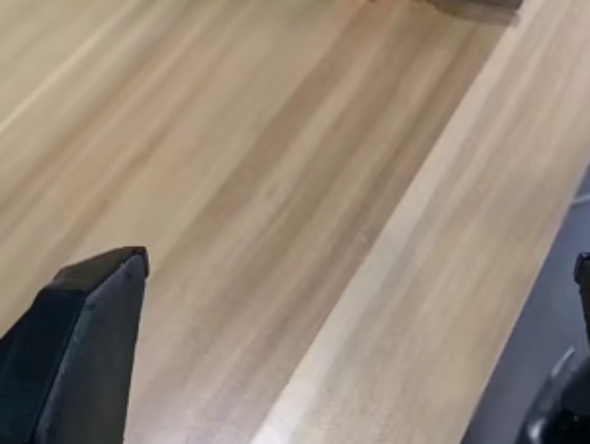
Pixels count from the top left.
| estimated depth of pixel (20, 100) | 11 inches |
| sensor-to-pixel (428, 239) distance | 10 inches |
| line length pixel (65, 73) to pixel (428, 239) | 6 inches |
| depth at pixel (69, 313) | 4 inches |
